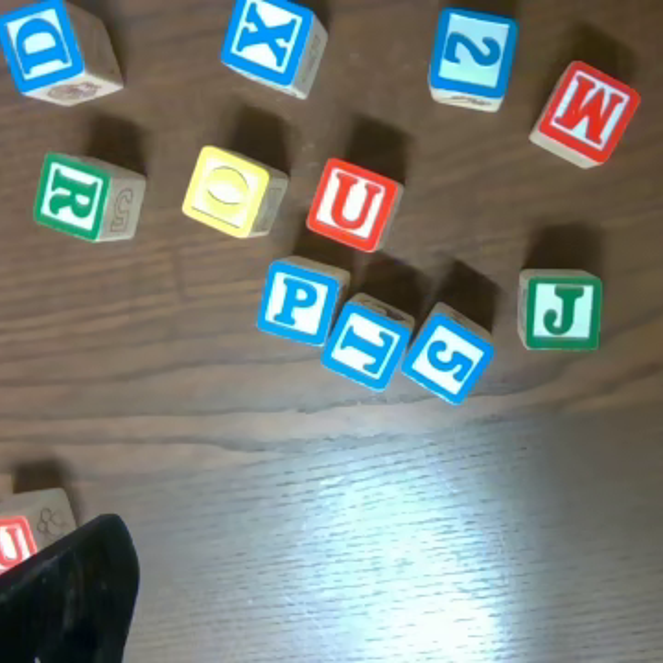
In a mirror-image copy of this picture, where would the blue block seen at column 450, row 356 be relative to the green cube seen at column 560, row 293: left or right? right
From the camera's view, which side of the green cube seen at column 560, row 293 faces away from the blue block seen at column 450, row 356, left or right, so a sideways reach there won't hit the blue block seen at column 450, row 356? right
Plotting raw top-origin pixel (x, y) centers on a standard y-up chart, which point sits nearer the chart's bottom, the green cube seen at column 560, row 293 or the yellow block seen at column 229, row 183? the yellow block
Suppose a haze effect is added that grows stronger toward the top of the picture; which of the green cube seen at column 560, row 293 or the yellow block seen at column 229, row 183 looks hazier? the yellow block
